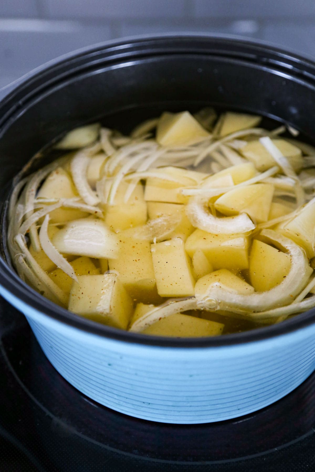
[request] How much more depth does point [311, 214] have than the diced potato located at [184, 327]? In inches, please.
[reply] About 2 inches
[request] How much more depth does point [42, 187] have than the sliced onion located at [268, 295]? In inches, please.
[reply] About 4 inches
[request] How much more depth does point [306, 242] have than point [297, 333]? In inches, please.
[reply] About 4 inches
